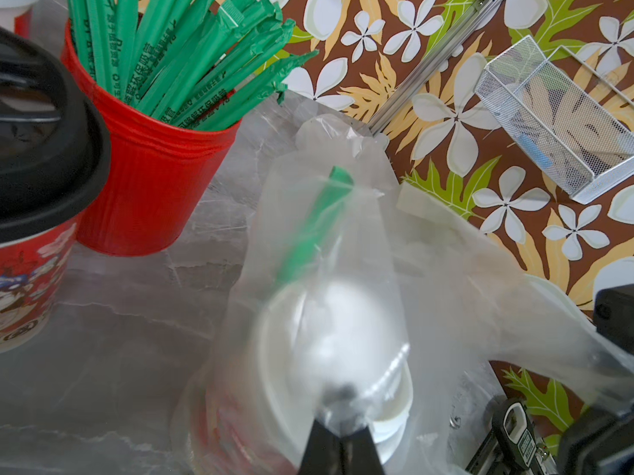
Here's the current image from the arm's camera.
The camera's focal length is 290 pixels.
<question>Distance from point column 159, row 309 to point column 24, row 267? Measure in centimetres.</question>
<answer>15.1</answer>
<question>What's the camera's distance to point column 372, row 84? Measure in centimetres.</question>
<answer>73.4</answer>
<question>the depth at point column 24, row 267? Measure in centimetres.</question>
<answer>13.0</answer>
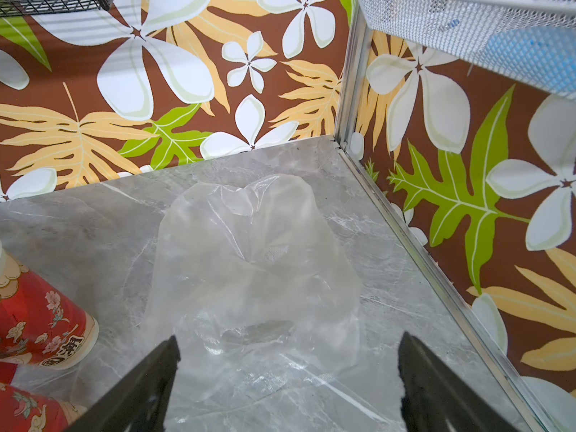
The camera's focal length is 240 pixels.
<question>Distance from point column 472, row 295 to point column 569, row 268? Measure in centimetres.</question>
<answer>13.9</answer>
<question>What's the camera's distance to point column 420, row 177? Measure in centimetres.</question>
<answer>41.2</answer>
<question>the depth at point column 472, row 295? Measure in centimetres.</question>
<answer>36.8</answer>
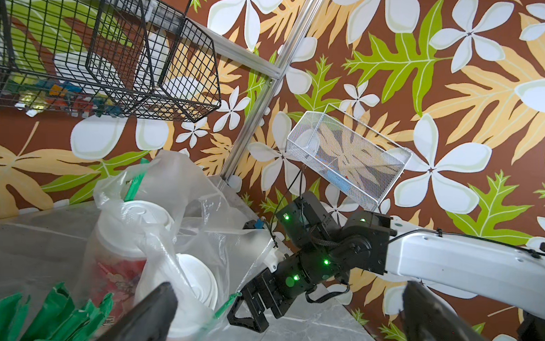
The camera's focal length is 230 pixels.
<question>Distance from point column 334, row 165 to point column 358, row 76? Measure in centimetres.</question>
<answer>24.1</answer>
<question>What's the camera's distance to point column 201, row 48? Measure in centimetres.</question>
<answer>47.0</answer>
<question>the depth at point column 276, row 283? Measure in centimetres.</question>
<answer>38.1</answer>
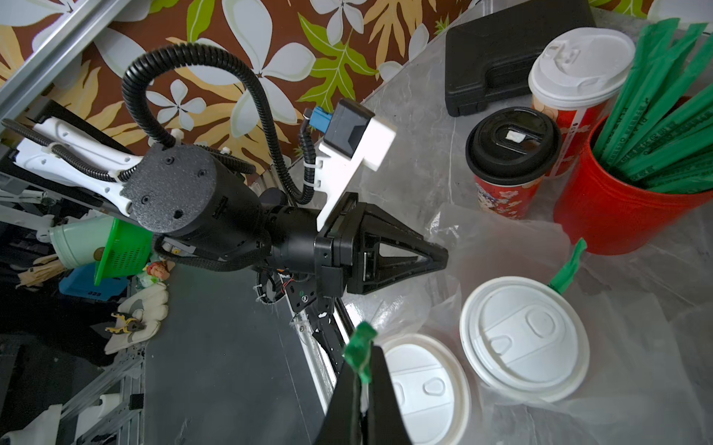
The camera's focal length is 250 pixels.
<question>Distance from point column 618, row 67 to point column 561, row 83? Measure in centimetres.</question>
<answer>4.5</answer>
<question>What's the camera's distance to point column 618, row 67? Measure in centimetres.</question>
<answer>24.3</answer>
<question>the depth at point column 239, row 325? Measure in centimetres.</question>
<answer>54.7</answer>
